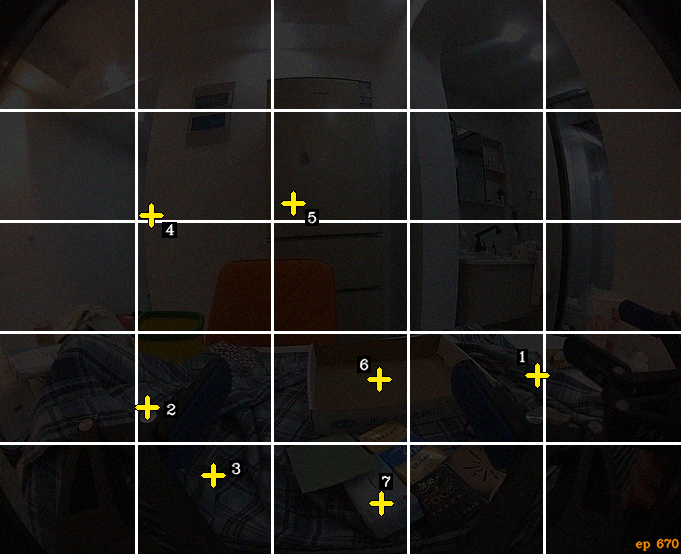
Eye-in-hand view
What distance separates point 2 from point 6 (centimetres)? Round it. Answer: 32 cm.
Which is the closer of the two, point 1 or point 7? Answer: Point 7.
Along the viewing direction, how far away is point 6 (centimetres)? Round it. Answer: 38 cm.
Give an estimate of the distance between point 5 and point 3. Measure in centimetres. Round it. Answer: 104 cm.
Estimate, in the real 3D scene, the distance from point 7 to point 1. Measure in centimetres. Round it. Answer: 30 cm.
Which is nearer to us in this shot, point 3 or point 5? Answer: Point 3.
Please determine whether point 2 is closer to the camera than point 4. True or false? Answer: True.
